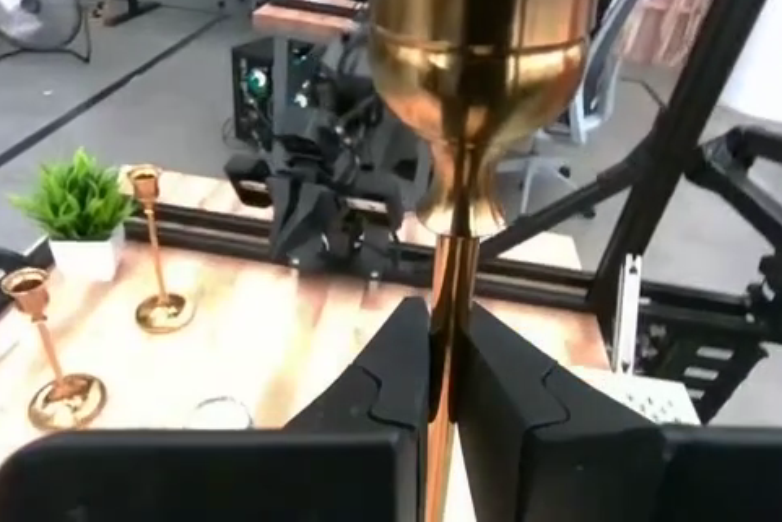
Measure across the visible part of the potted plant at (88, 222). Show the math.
Actual size ≈ 14.8 cm
Edge pixels: (48, 164), (118, 264)
Size in pixels = √((118 − 48)² + (264 − 164)²) = 122 px
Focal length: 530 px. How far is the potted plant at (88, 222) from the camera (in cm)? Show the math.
Distance from the camera = focal length × actual size ÷ size in pixels = 530 × 14.8 ÷ 122 = 64.3 cm
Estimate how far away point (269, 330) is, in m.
0.664
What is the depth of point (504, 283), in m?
0.780
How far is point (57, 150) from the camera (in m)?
2.737
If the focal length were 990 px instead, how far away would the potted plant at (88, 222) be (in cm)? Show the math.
Distance from the camera = focal length × actual size ÷ size in pixels = 990 × 14.8 ÷ 122 = 120.1 cm
